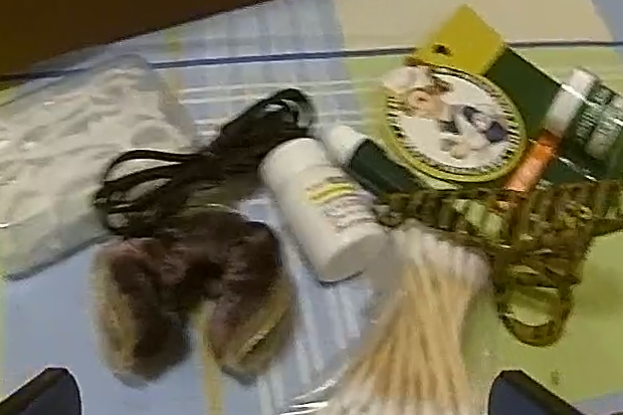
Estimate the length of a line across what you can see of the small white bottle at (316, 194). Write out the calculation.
Physical size: about 5.2 cm
Endpoints: (286, 142), (360, 270)
Size in the image = sqrt((360 - 286)^2 + (270 - 142)^2) = 148 px
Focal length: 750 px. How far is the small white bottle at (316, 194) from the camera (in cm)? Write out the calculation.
Depth = focal length * physical size / size in the image = 750 * 5.2 / 148 = 26.4 cm
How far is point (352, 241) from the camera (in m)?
0.24
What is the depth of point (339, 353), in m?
0.25
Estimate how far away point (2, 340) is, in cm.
23.6
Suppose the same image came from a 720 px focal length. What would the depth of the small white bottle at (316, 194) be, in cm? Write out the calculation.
Depth = focal length * physical size / size in the image = 720 * 5.2 / 148 = 25.3 cm
